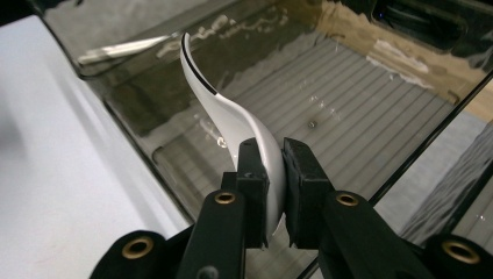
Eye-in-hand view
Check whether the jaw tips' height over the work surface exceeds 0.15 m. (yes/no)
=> No.
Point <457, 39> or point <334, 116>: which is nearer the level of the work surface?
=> The one that's lower is point <334, 116>.
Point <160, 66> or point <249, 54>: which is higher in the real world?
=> Of point <160, 66> and point <249, 54>, point <160, 66> is higher.
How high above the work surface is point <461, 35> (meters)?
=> Point <461, 35> is 0.047 m above the work surface.
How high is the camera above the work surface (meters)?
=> The lens's height over the work surface is 0.188 m.
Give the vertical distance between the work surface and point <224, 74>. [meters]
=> Relative to the work surface, the height of point <224, 74> is 0.022 m.
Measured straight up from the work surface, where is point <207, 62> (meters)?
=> Point <207, 62> is 0.042 m above the work surface.
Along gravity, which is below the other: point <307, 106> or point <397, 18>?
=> Of point <307, 106> and point <397, 18>, point <307, 106> is lower.
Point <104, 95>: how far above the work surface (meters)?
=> Point <104, 95> is 0.059 m above the work surface.
